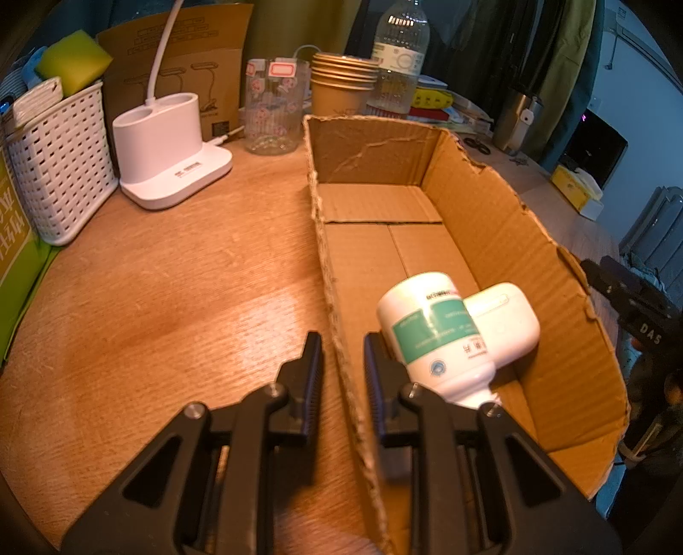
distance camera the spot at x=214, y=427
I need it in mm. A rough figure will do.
about 63 millimeters
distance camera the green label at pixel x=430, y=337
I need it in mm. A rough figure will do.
about 98 millimeters
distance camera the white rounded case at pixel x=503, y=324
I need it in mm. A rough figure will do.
about 116 millimeters
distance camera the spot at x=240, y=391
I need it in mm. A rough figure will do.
about 109 millimeters
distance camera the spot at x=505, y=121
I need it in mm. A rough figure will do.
about 401 millimeters
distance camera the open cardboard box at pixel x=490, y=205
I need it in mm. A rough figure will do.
about 156 millimeters
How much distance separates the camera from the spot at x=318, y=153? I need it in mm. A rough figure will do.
about 198 millimeters
